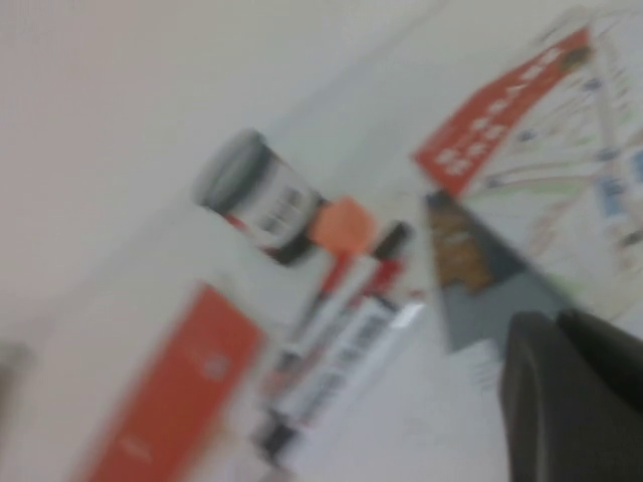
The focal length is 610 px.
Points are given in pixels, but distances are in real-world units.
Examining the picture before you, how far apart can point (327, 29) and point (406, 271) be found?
442mm

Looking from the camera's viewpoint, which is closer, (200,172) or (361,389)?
(361,389)

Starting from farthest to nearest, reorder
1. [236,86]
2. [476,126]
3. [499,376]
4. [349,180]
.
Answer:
[236,86]
[349,180]
[476,126]
[499,376]

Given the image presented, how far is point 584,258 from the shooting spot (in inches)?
12.09

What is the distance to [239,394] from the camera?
51.0 cm

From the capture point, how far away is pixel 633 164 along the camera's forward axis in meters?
0.32

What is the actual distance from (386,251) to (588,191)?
0.538 feet

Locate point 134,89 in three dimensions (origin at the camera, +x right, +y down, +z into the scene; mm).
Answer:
(-245, -217, 837)

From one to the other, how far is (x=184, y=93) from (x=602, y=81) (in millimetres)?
591

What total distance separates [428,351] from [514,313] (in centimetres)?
6.3

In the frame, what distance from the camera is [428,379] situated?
36.8 centimetres

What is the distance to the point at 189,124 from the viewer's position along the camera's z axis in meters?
0.87

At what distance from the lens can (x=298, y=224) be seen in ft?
1.83

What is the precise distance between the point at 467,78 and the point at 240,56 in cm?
35.1

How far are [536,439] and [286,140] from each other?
745mm

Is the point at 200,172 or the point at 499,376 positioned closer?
the point at 499,376

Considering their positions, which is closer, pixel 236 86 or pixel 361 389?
pixel 361 389

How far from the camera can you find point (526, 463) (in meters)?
0.11

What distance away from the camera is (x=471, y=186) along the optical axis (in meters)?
0.41

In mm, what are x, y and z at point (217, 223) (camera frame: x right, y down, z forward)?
(-129, -33, 818)

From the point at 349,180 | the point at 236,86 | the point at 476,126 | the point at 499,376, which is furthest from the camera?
the point at 236,86

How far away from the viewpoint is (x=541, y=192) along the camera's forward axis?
35.9 centimetres

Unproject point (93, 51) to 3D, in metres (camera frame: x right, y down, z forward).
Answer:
(-0.287, -0.258, 0.802)
